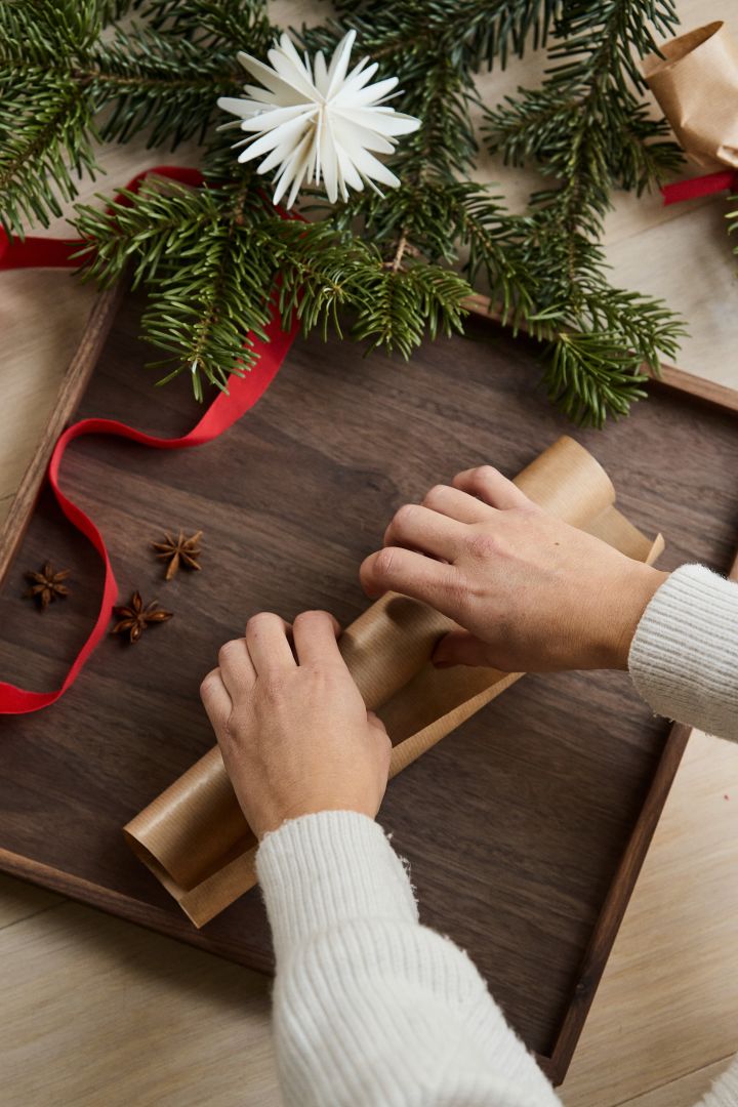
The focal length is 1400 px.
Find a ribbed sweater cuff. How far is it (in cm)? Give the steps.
Position in the image: (330, 875)
Edge pixels: (260, 883), (404, 869)
Size in pixels = √((404 - 260)² + (883 - 869)²) = 145 px
True size ≈ 7.9 cm
Distance = focal length × true size / size in pixels = 1400 × 7.9 / 145 = 76.3 cm
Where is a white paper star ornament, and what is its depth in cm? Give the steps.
Position in the image: (318, 120)
Edge pixels: (220, 97), (393, 149)
Size in pixels = √((393 - 220)² + (149 - 97)²) = 181 px
True size ≈ 11.1 cm
Distance = focal length × true size / size in pixels = 1400 × 11.1 / 181 = 85.9 cm
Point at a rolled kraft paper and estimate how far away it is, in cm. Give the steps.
Position in the image: (385, 681)
Edge pixels: (164, 880), (611, 486)
Size in pixels = √((611 - 164)² + (880 - 486)²) = 596 px
True size ≈ 37.5 cm
Distance = focal length × true size / size in pixels = 1400 × 37.5 / 596 = 88.1 cm
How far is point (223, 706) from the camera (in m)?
0.85
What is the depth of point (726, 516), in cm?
95.5
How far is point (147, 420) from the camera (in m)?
0.96
